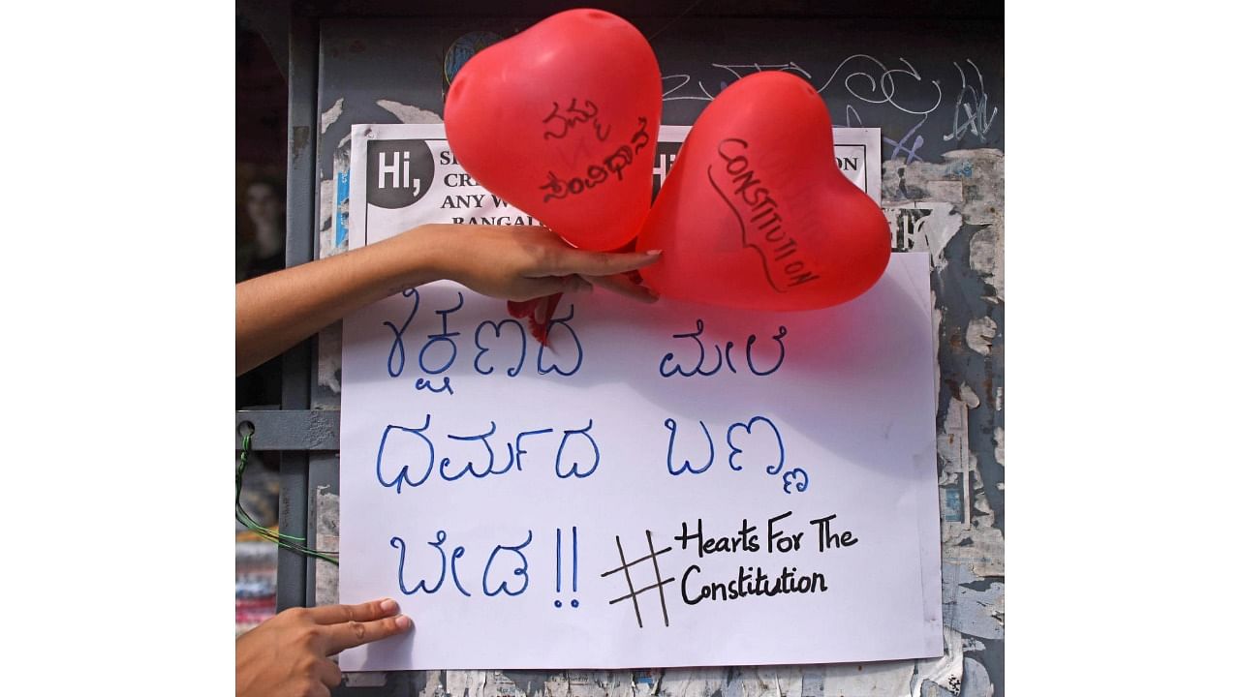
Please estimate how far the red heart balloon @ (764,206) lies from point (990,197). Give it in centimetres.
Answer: 25.2 centimeters
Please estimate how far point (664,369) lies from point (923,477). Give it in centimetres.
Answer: 23.1 centimeters
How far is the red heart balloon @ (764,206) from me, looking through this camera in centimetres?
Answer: 59.0 centimeters
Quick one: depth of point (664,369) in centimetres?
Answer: 70.3 centimeters
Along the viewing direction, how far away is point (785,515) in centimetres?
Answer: 69.8 centimeters
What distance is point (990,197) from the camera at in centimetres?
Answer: 72.4 centimeters
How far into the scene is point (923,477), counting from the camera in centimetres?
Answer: 70.9 centimeters
